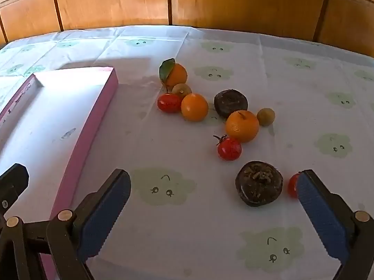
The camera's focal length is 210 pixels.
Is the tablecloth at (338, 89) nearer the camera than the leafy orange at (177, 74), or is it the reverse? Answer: The leafy orange.
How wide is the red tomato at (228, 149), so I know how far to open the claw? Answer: 28 millimeters.
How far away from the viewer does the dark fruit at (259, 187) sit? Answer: 190 millimeters.
